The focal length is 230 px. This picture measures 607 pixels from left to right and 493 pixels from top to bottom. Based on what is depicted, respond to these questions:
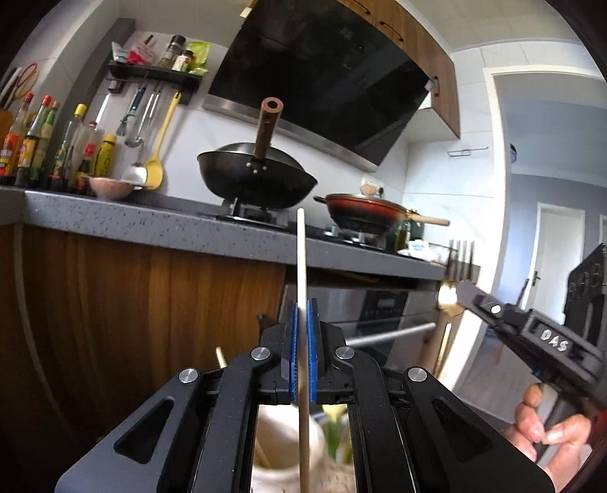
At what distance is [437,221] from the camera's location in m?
0.85

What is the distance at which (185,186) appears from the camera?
0.77 m

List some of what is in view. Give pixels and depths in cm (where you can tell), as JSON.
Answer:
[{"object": "red pan", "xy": [363, 212], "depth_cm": 76.8}, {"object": "white ceramic holder", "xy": [276, 463]}, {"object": "pale wooden chopstick", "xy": [302, 258], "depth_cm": 15.3}, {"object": "gold fork", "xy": [454, 288]}, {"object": "grey kitchen counter", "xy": [151, 223], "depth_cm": 24.6}, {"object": "black wok", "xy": [257, 182], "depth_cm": 53.6}]

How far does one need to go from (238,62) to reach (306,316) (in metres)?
0.90

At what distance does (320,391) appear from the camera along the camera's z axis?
0.07 metres

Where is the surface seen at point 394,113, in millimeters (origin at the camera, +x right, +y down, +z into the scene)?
(438, -664, 927)

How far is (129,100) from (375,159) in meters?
1.16

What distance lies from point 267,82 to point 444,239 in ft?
3.79

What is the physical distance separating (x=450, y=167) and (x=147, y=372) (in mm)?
1545

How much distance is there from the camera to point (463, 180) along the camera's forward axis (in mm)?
1028

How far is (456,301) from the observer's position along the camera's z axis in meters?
0.15

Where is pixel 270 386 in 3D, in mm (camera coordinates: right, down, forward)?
(-11, 44, 67)

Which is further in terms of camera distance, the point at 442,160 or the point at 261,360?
the point at 442,160

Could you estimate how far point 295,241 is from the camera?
1.173ft

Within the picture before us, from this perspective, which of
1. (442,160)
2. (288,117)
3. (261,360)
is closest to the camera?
(261,360)

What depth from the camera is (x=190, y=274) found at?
0.31 m

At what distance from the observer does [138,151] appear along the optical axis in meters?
0.62

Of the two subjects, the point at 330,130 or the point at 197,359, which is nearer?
the point at 197,359
